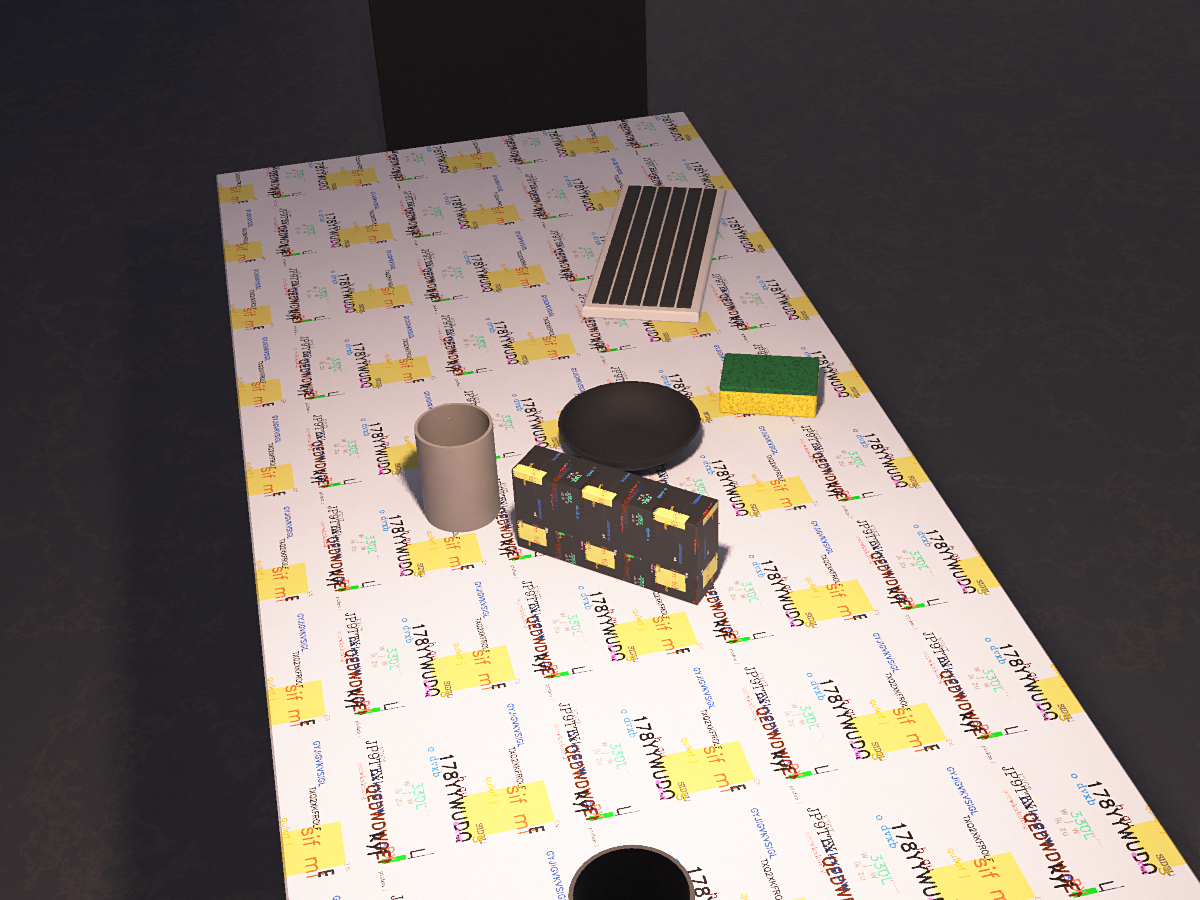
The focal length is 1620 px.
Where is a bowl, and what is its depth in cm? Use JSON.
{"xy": [629, 424], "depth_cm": 163.8}
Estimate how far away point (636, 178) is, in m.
2.09
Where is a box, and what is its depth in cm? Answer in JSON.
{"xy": [617, 523], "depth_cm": 141.3}
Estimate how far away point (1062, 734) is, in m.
1.28
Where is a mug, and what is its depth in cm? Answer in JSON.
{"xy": [457, 470], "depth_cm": 147.2}
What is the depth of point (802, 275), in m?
3.33
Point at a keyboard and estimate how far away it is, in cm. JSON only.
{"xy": [656, 254], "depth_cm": 189.3}
